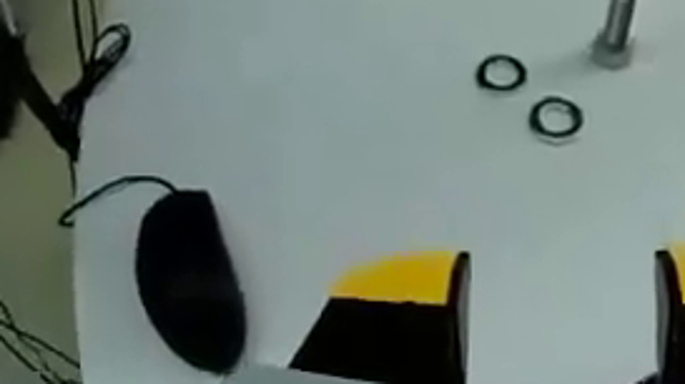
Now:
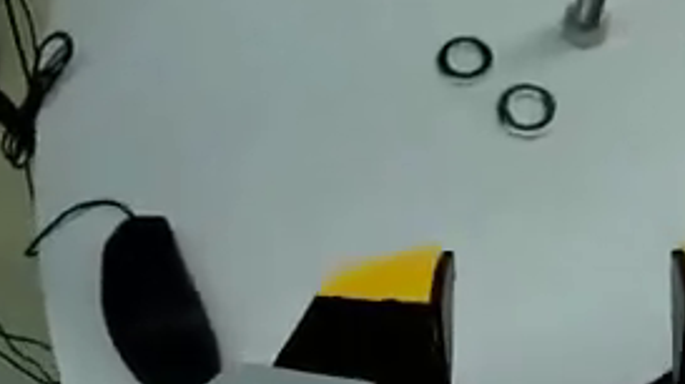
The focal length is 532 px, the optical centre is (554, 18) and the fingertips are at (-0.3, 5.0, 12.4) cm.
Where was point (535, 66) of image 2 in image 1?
[565, 83]
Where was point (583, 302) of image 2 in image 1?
[595, 298]
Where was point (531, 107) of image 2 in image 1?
[560, 118]
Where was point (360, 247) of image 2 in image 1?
[385, 241]
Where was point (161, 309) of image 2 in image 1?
[196, 279]
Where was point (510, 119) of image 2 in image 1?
[540, 127]
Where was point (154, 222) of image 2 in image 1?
[196, 195]
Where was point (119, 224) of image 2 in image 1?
[159, 198]
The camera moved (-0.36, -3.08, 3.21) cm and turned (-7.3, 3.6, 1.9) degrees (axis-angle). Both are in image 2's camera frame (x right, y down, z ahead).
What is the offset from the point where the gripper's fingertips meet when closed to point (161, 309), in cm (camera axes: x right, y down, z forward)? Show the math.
In image 1: (196, 279)
Lens distortion: too large to triangulate
Depth ≈ 18.9 cm
Right of the camera ≈ -20.6 cm
Down from the camera ≈ 15.3 cm
From the fingertips = (right, down, depth) − fingertips = (-20.6, 15.3, 18.9) − (-0.3, 5.0, 12.4) = (-20.3, 10.3, 6.5) cm
Is that point where the fingertips would close? no
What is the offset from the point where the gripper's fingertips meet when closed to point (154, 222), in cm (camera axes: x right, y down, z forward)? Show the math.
In image 1: (196, 195)
Lens distortion: too large to triangulate
Depth ≈ 22.0 cm
Right of the camera ≈ -22.6 cm
Down from the camera ≈ 11.5 cm
From the fingertips = (right, down, depth) − fingertips = (-22.6, 11.5, 22.0) − (-0.3, 5.0, 12.4) = (-22.3, 6.5, 9.6) cm
Is that point where the fingertips would close? no
